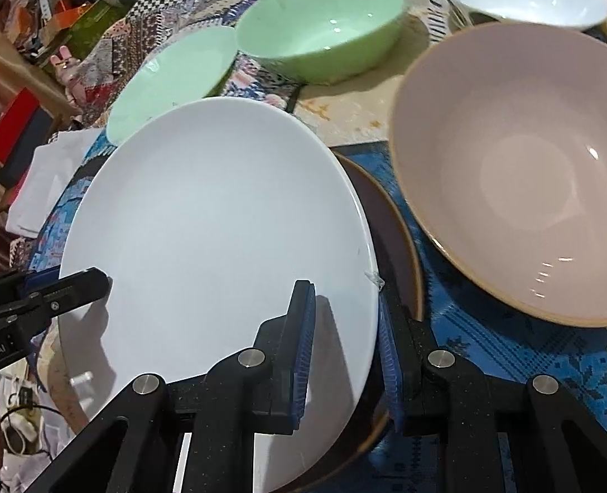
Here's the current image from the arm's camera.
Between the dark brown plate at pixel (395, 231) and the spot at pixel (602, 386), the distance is 0.116 meters.
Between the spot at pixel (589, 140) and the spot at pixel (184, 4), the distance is 0.974 meters.
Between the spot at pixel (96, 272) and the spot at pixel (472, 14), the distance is 0.282 meters.
